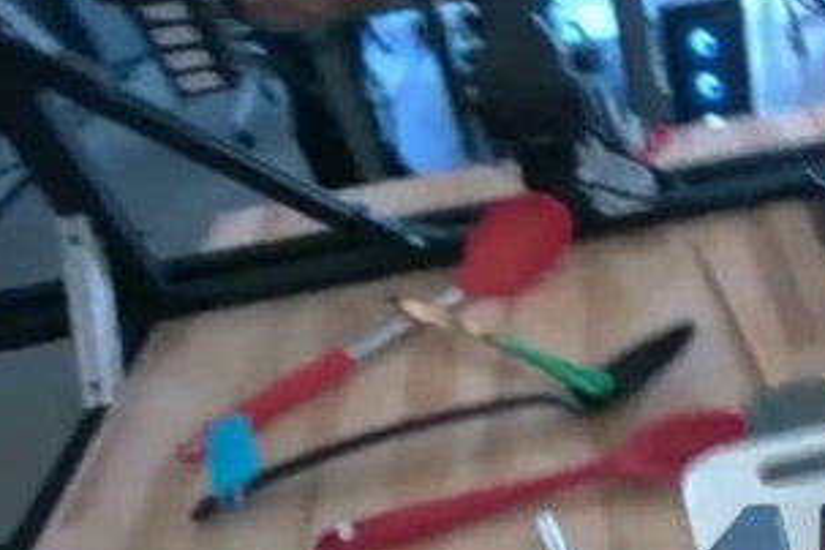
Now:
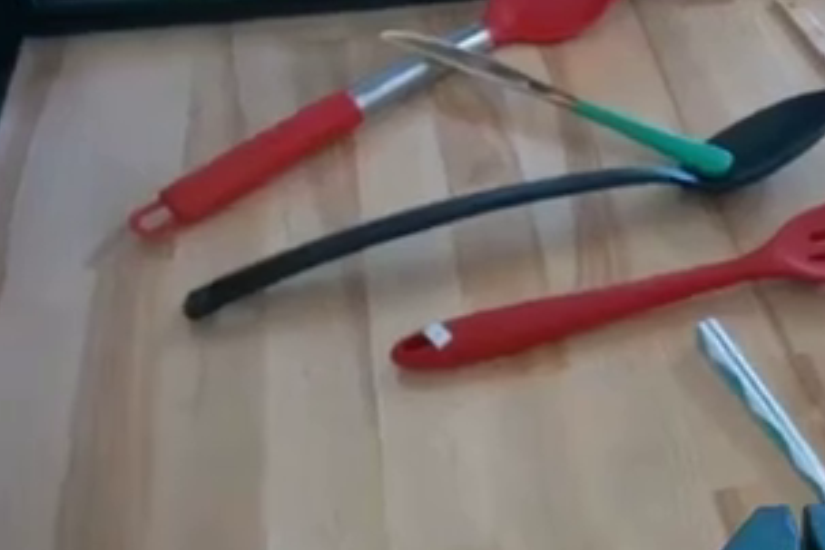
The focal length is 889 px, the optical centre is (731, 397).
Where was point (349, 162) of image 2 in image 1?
[341, 398]
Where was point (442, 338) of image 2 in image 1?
[347, 534]
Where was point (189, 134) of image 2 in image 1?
[242, 383]
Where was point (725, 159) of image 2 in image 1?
[606, 380]
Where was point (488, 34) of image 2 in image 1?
[460, 292]
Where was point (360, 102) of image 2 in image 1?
[352, 352]
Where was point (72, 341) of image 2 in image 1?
[120, 539]
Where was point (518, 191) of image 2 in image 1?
[432, 418]
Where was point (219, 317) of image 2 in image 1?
[213, 519]
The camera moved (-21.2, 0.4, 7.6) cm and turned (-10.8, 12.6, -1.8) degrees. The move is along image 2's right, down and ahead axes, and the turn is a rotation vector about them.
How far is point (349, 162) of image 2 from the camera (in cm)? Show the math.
Match in image 1: (341, 398)
Lens distortion: small
With the camera's turn undone = (341, 398) rotated by (10.8, -12.6, 1.8) degrees = (69, 198)
Disparity in x = 69 - 349 = -280 px
Pixels from centre = 69 - 731 = -662 px
Depth = (focal length * move right - pixels from centre * move ahead) / disparity = (889 * (-21.2) - (-662) * 7.6) / (-280) = (-18846.8 - (-5031.2)) / (-280) = -13815.6 / (-280) = 49.3 cm
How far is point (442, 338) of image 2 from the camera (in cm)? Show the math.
Match in image 1: (347, 534)
Lens distortion: small
With the camera's turn undone = (347, 534) rotated by (10.8, -12.6, 1.8) degrees = (90, 355)
Disparity in x = 90 - 442 = -352 px
Pixels from centre = 90 - 731 = -641 px
Depth = (focal length * move right - pixels from centre * move ahead) / disparity = (889 * (-21.2) - (-641) * 7.6) / (-352) = (-18846.8 - (-4871.6)) / (-352) = -13975.2 / (-352) = 39.7 cm
